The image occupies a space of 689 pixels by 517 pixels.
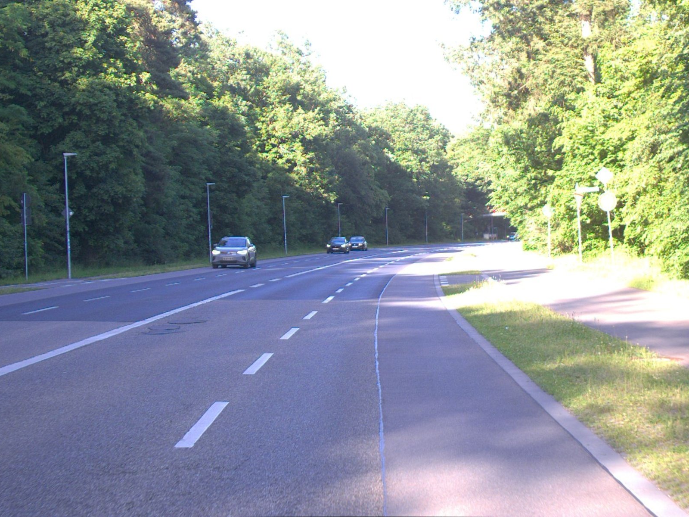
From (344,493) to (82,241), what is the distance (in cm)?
5647

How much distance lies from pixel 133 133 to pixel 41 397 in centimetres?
5782

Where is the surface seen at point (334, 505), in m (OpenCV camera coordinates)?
(-0.06, 1.46, 8.78)

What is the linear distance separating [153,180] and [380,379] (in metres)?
58.1

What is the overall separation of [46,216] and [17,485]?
2195 inches

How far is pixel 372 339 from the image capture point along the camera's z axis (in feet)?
75.1

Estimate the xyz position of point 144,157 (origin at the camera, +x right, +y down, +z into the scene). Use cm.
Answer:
(-996, -501, 7354)

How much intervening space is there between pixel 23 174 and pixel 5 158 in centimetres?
342

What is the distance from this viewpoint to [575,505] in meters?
8.85

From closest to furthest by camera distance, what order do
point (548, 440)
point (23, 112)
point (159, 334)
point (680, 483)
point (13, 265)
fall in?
point (680, 483) → point (548, 440) → point (159, 334) → point (13, 265) → point (23, 112)

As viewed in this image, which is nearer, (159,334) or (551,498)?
(551,498)

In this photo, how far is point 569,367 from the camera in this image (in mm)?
17855

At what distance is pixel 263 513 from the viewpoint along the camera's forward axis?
8.60m

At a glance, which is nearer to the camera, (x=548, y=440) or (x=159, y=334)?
(x=548, y=440)

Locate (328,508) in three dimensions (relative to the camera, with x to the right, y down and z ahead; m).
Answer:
(-0.09, 1.45, 8.61)

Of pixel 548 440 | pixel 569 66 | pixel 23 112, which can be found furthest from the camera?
pixel 569 66

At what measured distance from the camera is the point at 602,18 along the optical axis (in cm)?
7225

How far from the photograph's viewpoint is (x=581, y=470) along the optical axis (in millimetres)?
10172

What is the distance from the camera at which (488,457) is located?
1069cm

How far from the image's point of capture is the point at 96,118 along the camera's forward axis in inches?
2791

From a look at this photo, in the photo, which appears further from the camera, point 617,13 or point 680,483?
point 617,13

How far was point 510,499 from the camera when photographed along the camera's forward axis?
29.2ft

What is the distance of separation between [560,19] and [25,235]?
92.1 ft
